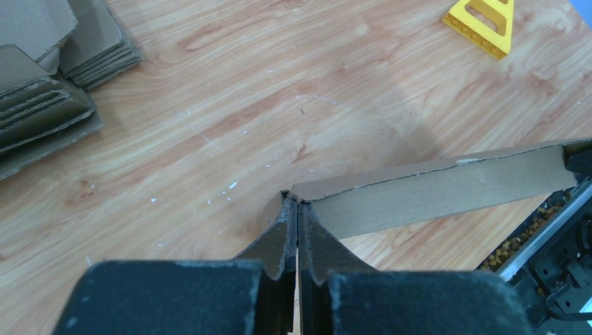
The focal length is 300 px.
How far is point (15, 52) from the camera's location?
17.6cm

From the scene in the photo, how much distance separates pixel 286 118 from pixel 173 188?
0.421 feet

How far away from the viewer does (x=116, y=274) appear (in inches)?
1.31

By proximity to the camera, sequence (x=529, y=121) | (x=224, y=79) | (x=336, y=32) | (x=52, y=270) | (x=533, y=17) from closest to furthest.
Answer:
1. (x=52, y=270)
2. (x=224, y=79)
3. (x=336, y=32)
4. (x=529, y=121)
5. (x=533, y=17)

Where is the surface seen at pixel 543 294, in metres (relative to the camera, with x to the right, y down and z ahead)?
(0.267, 0.137, 0.328)

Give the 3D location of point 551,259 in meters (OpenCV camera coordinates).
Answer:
(0.281, 0.101, 0.335)

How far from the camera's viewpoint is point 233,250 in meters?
0.271

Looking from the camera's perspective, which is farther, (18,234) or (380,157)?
(380,157)

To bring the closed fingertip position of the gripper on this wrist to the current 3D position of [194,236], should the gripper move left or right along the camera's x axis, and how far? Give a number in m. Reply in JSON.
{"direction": "left", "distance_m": 0.093}

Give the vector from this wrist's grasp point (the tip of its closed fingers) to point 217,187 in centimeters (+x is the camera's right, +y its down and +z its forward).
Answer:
(-7.7, -0.2, 13.1)

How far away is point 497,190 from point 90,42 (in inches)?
12.71

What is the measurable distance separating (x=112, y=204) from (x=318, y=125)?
20.5 centimetres

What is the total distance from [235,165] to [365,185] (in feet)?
0.528

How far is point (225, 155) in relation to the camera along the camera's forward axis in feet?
0.949

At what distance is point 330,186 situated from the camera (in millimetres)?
161

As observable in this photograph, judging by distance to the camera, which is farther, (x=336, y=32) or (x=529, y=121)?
(x=529, y=121)

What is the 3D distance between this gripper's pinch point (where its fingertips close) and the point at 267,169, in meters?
0.150

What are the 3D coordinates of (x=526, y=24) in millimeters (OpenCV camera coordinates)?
(324, -211, 429)

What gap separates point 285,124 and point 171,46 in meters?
0.139

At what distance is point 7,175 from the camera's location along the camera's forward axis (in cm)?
20.5

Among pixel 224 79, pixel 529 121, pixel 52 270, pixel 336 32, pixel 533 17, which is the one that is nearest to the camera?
pixel 52 270

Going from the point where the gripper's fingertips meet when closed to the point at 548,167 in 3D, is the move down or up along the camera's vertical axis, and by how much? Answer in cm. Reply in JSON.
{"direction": "up", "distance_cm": 1.9}

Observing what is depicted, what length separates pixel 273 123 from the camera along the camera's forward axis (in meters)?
0.308

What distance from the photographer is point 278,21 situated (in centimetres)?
33.7

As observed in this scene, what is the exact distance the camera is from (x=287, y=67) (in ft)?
1.071

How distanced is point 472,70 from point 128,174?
0.413 m

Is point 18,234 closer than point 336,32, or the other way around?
point 18,234
